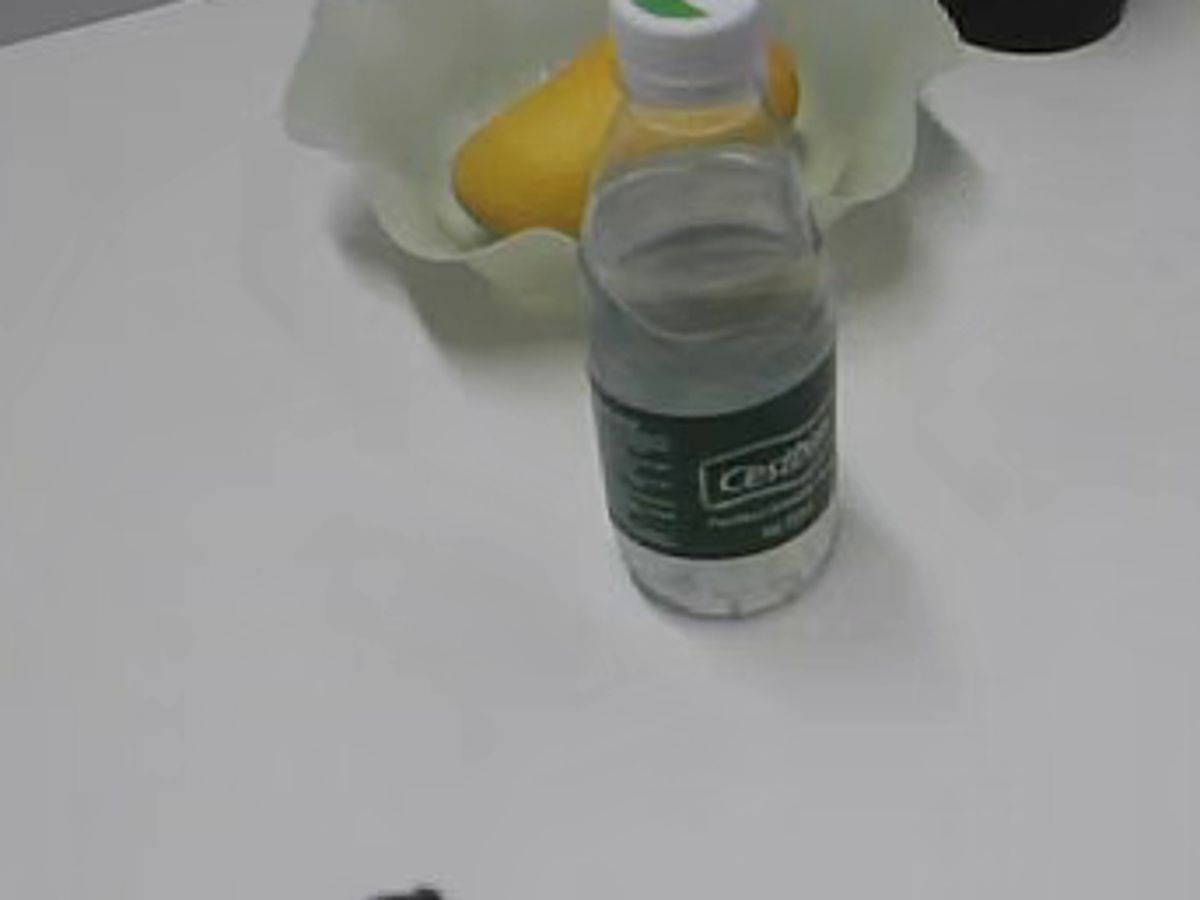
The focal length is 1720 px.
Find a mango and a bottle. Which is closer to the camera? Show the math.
Mango: pixel (530, 162), depth ~ 52.6 cm
Bottle: pixel (701, 243), depth ~ 37.3 cm
Depths: 37.3 < 52.6
Answer: bottle
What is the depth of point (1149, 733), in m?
0.431
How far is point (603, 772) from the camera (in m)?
0.424
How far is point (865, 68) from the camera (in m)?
0.577
